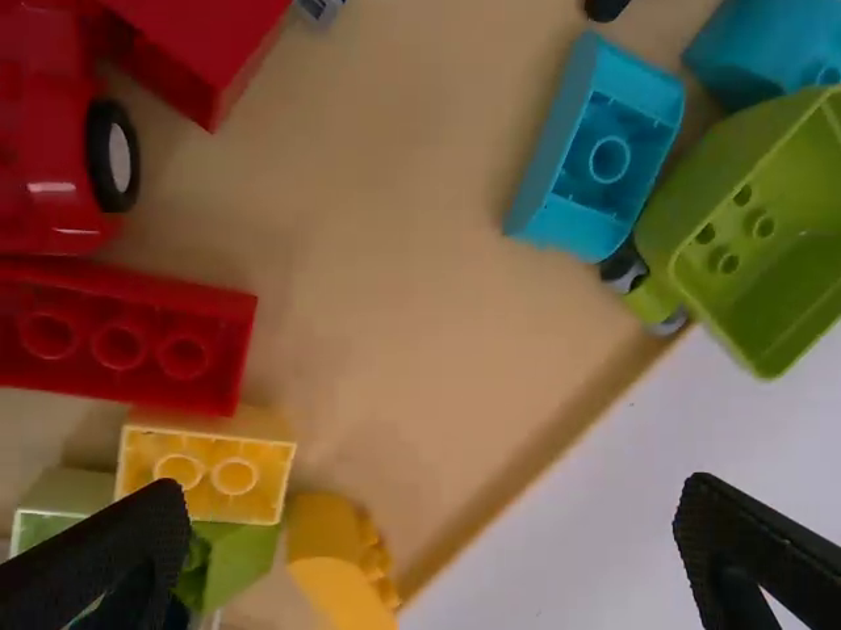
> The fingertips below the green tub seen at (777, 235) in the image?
yes
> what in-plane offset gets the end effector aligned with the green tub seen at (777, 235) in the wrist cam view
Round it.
right by 11 cm and up by 2 cm
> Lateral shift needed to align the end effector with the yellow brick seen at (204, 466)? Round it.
left by 7 cm
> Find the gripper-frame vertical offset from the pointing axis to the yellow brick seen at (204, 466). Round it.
down by 4 cm
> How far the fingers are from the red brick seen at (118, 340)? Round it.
10 cm
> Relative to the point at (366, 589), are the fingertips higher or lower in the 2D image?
higher
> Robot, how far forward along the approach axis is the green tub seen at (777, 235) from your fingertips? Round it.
9 cm
